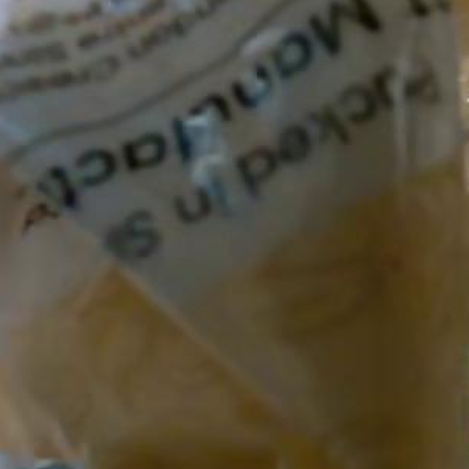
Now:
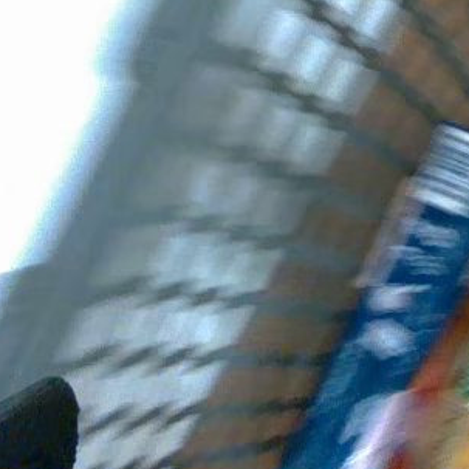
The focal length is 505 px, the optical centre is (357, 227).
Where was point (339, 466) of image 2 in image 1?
out of view
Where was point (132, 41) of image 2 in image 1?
out of view
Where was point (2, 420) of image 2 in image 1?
on the gripper
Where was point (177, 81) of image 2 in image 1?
out of view
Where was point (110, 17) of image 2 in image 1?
out of view
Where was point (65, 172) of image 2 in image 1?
out of view
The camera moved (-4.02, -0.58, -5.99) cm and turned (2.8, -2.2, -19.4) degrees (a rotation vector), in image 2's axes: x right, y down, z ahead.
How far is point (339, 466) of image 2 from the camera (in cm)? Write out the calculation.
Same point in image 1: out of view, so can't triangulate
Estimated depth ~ 29.9 cm
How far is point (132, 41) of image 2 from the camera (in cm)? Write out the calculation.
Same point in image 1: out of view, so can't triangulate
Estimated depth ~ 18.0 cm
